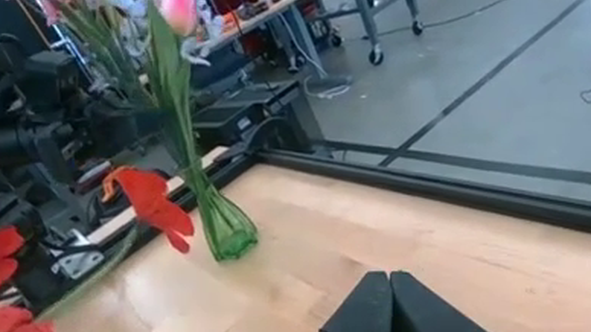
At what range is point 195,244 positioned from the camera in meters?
0.697

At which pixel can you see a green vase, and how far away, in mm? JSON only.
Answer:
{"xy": [226, 229], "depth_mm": 614}

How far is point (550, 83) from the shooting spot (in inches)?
98.93

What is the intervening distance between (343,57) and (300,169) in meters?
3.970

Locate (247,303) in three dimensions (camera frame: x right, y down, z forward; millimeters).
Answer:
(-50, 147, 522)

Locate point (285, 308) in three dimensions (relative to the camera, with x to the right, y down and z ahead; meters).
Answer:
(-0.009, 0.143, 0.486)

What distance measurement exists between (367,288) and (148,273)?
0.639 meters

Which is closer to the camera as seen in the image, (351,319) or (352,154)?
(351,319)

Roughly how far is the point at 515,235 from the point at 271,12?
3.188 meters

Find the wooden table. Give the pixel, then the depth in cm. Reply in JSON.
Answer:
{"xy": [587, 306], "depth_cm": 33.4}

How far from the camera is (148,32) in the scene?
0.524m

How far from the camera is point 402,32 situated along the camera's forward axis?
4415 mm

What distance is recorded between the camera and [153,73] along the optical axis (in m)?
0.542

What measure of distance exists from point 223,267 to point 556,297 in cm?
38.5

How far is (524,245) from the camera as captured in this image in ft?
1.358

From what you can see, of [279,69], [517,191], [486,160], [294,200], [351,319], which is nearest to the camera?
[351,319]

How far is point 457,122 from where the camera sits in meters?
2.584

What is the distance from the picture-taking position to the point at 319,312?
0.457 m

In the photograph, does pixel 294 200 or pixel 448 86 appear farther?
pixel 448 86
